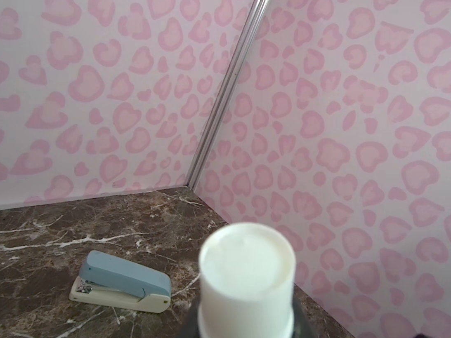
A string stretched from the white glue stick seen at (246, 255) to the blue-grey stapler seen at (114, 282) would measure 446 mm.
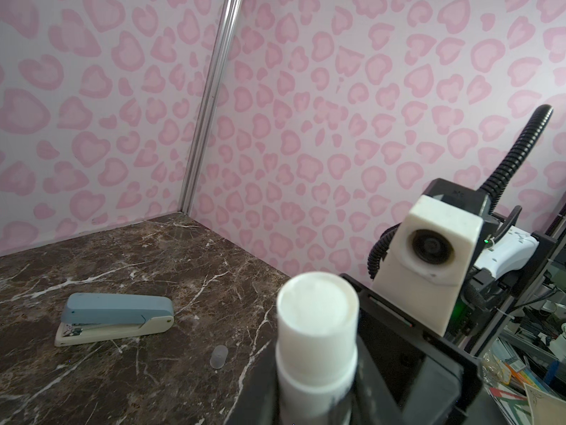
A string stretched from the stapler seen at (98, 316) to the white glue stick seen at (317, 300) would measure 463 mm.
